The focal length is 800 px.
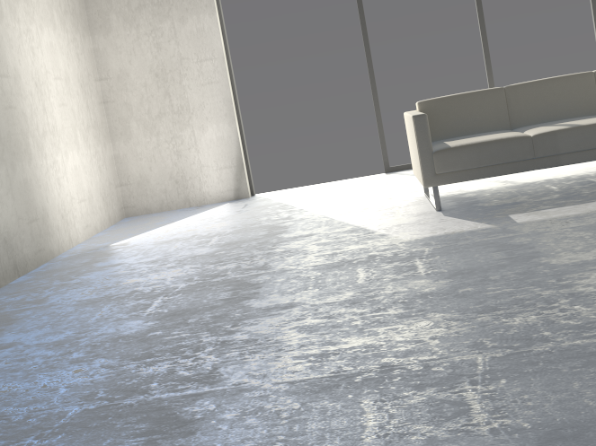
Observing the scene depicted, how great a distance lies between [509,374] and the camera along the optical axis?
7.04 feet

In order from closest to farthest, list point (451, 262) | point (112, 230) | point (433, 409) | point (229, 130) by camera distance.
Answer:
point (433, 409) → point (451, 262) → point (112, 230) → point (229, 130)

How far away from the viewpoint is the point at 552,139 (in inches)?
185

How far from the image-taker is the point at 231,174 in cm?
728

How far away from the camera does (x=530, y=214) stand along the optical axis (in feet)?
13.9

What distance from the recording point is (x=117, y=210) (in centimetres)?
721

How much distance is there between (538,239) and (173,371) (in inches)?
73.0

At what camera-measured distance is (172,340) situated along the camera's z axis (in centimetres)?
299

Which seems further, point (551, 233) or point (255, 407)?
point (551, 233)

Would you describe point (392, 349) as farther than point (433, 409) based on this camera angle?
Yes

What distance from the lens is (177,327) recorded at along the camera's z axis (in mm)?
3172

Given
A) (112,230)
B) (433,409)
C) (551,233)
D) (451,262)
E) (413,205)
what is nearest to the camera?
(433,409)

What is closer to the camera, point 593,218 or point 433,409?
point 433,409

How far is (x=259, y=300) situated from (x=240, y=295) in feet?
0.54

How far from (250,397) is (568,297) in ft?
3.77

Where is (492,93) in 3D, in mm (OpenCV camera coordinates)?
(1272, -852, 5278)

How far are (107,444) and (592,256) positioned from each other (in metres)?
2.03

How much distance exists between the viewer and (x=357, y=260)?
3.84 m

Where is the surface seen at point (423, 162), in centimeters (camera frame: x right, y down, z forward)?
(75, -36, 479)

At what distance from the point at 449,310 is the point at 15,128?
11.8 ft

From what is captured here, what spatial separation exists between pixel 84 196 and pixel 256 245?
7.46 feet

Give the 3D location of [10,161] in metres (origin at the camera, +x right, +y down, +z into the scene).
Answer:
(-1.89, -0.41, 5.13)

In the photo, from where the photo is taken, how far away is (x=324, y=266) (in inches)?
150
